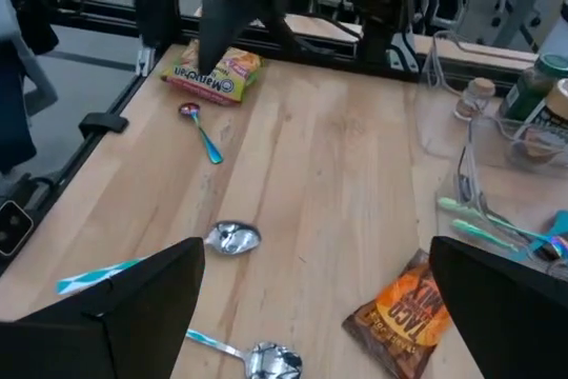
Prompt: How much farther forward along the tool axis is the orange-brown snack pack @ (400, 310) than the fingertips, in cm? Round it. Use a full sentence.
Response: Measured along the approach axis, the fingertips are short of the orange-brown snack pack @ (400, 310) by 17cm.

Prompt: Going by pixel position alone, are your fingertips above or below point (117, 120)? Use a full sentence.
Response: The fingertips appear below point (117, 120) in the 2D image.

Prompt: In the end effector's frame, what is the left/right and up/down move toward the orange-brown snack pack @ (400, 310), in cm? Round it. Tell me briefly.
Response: The gripper should go 10cm right and 16cm down.

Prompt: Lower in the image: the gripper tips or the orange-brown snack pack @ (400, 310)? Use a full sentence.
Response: The orange-brown snack pack @ (400, 310) is lower in the image.

